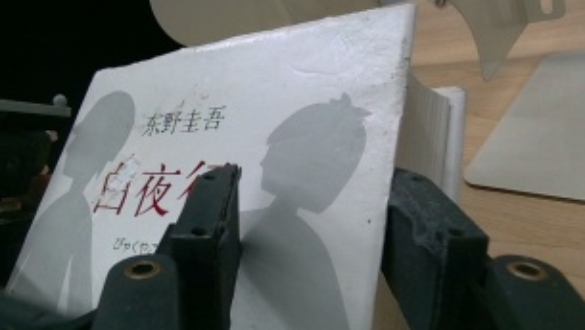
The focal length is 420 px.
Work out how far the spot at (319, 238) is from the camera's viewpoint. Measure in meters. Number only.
0.089
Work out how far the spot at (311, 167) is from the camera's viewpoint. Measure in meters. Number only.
0.099
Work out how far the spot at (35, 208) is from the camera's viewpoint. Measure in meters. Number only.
0.186
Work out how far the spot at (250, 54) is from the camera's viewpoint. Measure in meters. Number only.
0.145
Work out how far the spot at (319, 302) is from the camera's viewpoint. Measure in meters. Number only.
0.083
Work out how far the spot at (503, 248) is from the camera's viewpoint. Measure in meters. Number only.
0.188
